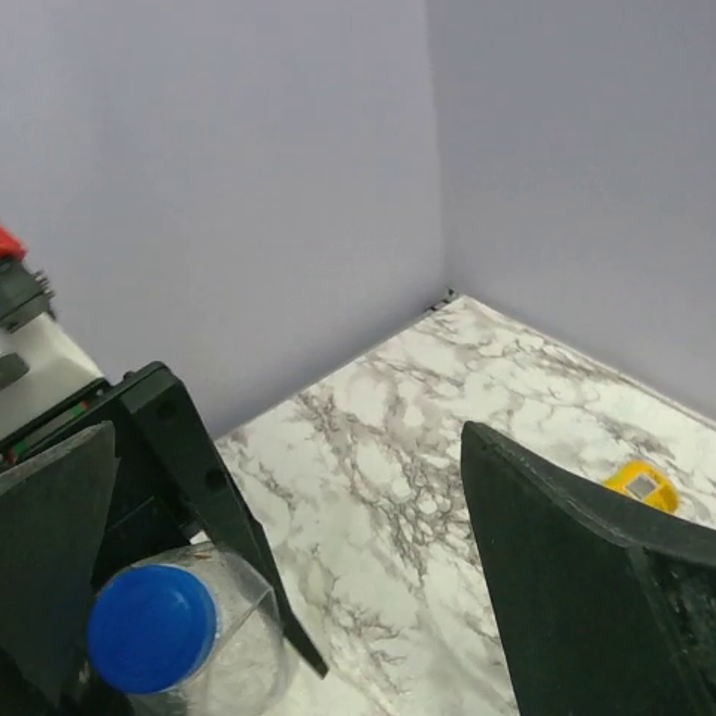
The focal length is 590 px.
Q: How big is the gap between the gripper tips and the blue cap at [152, 622]?
A: 0.06 m.
